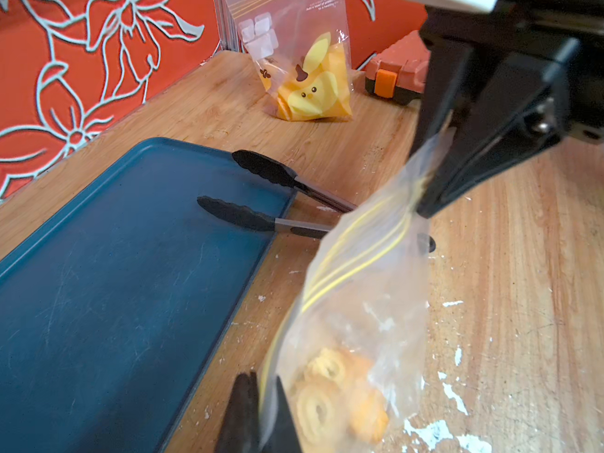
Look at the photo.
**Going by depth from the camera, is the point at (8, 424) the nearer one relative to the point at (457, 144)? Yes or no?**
No

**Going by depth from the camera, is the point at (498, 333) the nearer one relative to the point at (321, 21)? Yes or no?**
Yes

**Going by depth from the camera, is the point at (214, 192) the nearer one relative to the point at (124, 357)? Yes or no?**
No

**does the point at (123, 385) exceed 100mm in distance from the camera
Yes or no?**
Yes

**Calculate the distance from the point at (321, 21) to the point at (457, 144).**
Approx. 375mm

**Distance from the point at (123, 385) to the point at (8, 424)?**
Approx. 89mm

